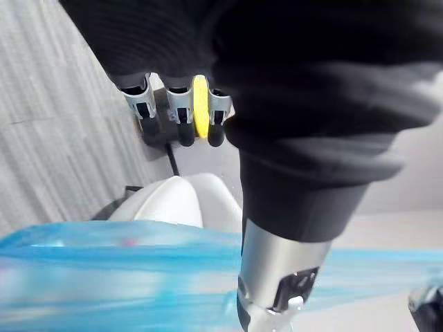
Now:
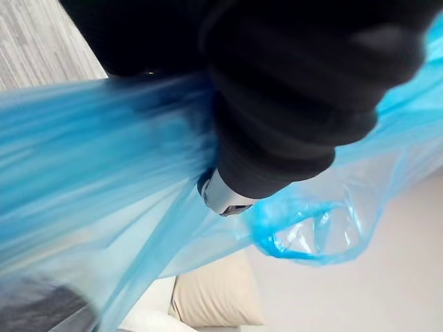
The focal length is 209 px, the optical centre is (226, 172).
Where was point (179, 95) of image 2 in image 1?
moved
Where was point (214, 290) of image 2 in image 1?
hidden
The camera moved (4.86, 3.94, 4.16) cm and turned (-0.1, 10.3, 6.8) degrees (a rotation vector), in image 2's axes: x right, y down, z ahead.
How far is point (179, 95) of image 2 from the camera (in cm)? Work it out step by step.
Match in image 1: it moved, so can't triangulate
Depth by eye ≈ 8.6 cm
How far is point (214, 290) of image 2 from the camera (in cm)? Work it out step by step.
Match in image 1: hidden, so can't triangulate
Depth by eye ≈ 80.0 cm
